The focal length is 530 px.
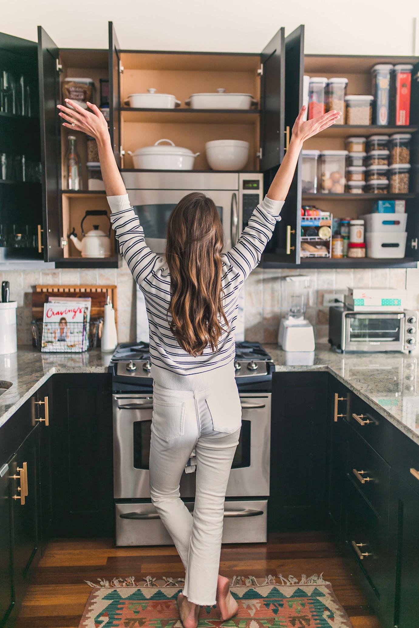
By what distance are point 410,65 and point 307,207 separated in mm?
895

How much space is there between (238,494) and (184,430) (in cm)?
97

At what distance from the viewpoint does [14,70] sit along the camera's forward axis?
106 inches

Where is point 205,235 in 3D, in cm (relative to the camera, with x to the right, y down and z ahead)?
(-1, -24, 161)

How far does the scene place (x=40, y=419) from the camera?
233 centimetres

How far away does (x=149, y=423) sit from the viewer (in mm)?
2545

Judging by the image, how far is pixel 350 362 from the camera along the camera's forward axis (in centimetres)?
263

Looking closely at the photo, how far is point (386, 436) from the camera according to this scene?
1.83m

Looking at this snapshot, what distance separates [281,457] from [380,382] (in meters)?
0.68

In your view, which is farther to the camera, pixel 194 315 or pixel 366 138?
pixel 366 138

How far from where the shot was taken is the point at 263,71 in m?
2.85

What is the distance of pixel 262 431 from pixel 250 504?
0.36 m

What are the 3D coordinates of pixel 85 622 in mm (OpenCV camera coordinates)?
(-472, 1171, 2025)

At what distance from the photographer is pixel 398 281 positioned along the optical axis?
3.17 meters

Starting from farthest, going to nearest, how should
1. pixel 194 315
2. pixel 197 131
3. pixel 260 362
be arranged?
1. pixel 197 131
2. pixel 260 362
3. pixel 194 315

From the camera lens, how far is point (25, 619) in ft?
6.70

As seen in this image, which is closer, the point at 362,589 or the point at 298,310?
the point at 362,589

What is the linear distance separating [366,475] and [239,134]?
78.4 inches

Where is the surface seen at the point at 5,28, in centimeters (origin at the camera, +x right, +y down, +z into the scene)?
(-110, -154, 288)

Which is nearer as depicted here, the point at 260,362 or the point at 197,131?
the point at 260,362

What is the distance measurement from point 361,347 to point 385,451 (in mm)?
1031

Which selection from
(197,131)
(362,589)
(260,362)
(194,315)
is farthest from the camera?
(197,131)

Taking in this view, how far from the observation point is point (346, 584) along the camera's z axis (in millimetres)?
2256
